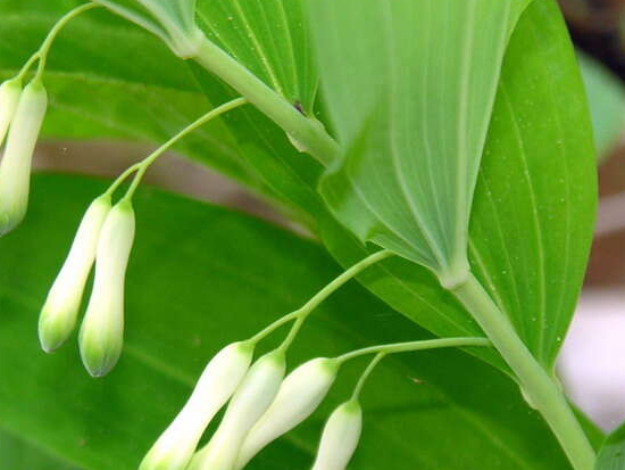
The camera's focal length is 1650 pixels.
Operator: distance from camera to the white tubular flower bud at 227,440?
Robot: ~16.7 centimetres
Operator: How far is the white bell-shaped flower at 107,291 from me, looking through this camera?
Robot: ~16.8 centimetres
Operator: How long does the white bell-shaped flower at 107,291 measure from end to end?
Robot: ~1.8 centimetres
